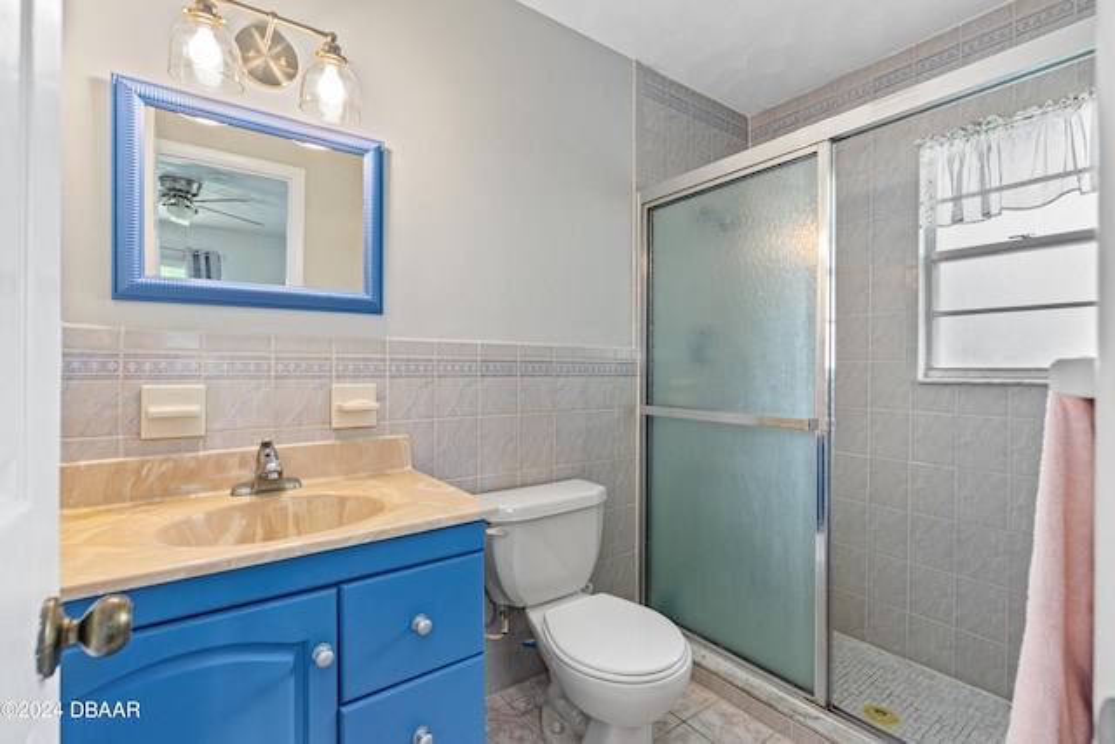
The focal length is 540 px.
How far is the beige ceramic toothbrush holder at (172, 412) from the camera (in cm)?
126.8
